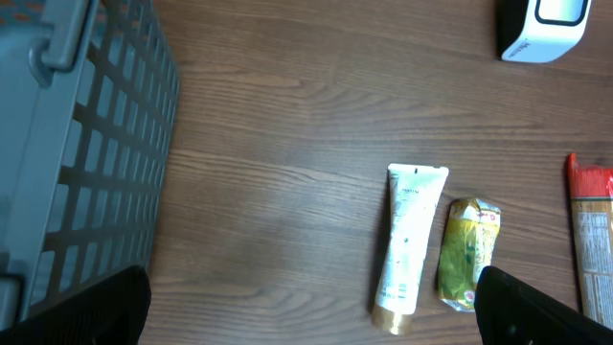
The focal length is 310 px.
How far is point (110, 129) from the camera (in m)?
0.21
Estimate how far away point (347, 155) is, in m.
0.43
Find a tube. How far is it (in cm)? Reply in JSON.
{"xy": [416, 180], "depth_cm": 40.0}
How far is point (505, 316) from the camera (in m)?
0.07
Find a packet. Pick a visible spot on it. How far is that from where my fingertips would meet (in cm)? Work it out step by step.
Where the fingertips would meet: pixel (304, 283), depth ≈ 9.5 cm
Packet: pixel (473, 223), depth ≈ 39.1 cm
Ahead = object depth - fingertip depth = 39.1 - 9.5 = 29.6 cm
Right of the fingertips ≈ 21.0 cm
Down from the fingertips ≈ 3.0 cm
Straight-line distance = sqrt(ahead^2 + right^2 + down^2) = sqrt(29.6^2 + 21.0^2 + 3.0^2) = 36.4 cm
